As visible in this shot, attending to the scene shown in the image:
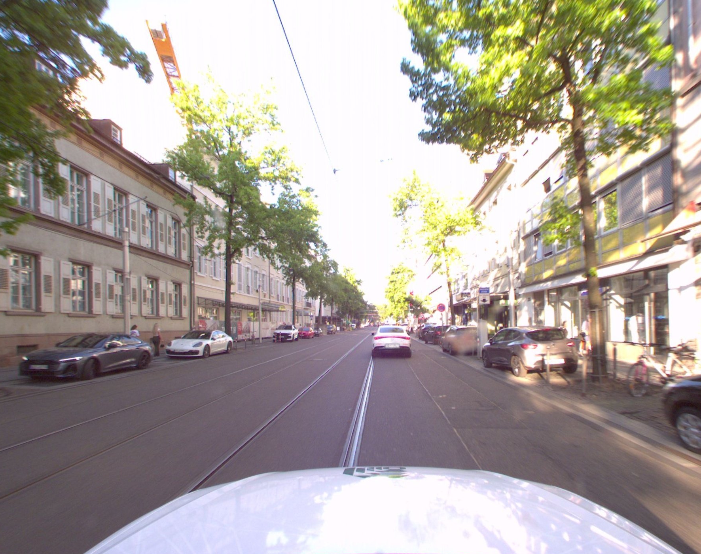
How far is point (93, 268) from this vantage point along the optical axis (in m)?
20.1

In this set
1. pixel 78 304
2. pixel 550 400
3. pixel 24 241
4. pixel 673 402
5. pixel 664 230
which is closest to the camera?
pixel 673 402

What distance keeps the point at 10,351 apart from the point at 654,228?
2328cm

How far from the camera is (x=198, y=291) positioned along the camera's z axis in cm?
3096

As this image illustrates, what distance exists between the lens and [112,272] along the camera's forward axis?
2138 cm

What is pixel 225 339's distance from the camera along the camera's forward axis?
2257 centimetres

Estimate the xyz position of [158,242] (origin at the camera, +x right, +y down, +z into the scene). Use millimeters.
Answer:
(-12359, -2061, 26015)

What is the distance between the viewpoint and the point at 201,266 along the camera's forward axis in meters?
32.2

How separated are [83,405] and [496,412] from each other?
8183 mm

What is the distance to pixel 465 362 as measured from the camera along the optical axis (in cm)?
1496

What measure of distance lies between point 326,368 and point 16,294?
13194 millimetres

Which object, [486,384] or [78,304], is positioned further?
[78,304]

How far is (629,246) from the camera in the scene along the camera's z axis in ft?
42.6

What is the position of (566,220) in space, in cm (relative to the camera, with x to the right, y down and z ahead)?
(486, -123, 855)

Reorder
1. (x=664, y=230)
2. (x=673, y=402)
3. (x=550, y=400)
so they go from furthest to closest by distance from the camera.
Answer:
(x=664, y=230) > (x=550, y=400) > (x=673, y=402)

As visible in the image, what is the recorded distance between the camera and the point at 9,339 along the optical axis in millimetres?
15287

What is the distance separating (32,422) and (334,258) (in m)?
57.1

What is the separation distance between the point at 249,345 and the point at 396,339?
1959 cm

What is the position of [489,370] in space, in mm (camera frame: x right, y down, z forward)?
(4692, 3117, 12403)

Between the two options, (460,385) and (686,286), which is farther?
(686,286)

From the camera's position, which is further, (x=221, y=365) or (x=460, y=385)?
(x=221, y=365)

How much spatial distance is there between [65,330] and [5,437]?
47.8 ft

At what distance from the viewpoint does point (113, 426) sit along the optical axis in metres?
6.18
